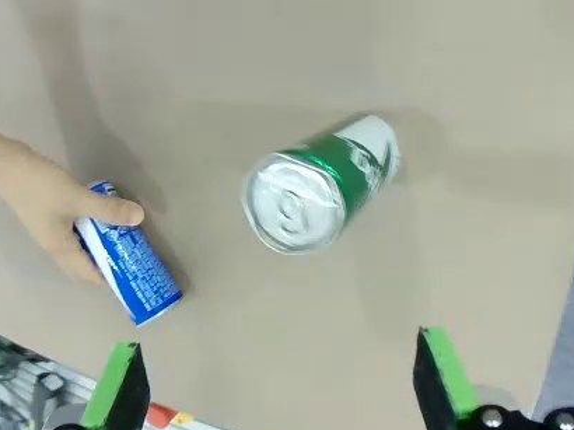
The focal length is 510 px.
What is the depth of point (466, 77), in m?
0.298
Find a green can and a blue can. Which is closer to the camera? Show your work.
Green can: pixel (319, 184), depth ≈ 23.3 cm
Blue can: pixel (130, 268), depth ≈ 44.5 cm
Comparison: 23.3 < 44.5
Answer: green can
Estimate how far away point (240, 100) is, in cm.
38.8
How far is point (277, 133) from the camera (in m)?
0.380
